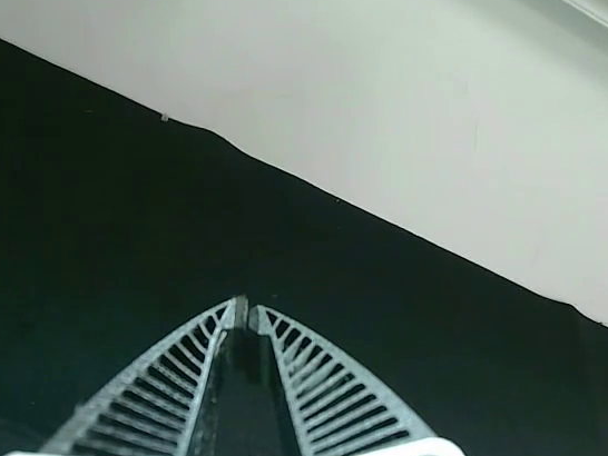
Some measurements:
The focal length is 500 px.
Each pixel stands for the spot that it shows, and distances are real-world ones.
Q: Give an estimate of the distance between pixel (463,365) and pixel (186,146).
A: 10.8 inches
Q: Estimate the real-world distance between pixel (471,306) and pixel (494,354).
A: 1.8 inches
Q: Hey, which is nearer the camera, pixel (186,146) or pixel (369,430)?
A: Pixel (369,430)
Q: Camera distance of pixel (494,354)?
A: 14.2 inches
